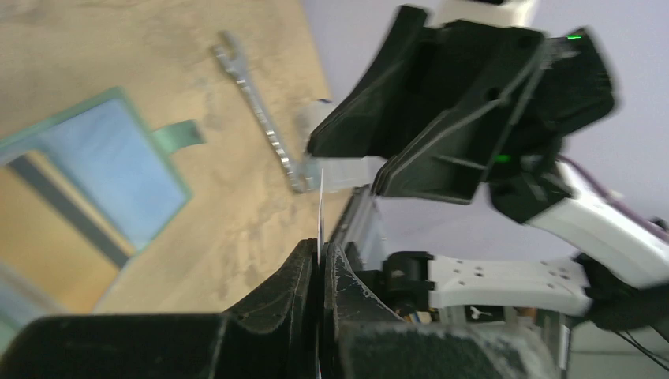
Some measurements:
[INFO] farther target (pixel (448, 136), pixel (198, 101)): Pixel (198, 101).
[INFO] camera range to pixel (242, 59): 396mm.
[INFO] farthest of pixel (440, 86) and pixel (209, 53): Pixel (209, 53).
[INFO] line length pixel (242, 59) to pixel (209, 53): 47mm.
[INFO] pixel (128, 19) z-depth: 270mm.
[INFO] pixel (64, 259) depth from viewpoint: 203mm.
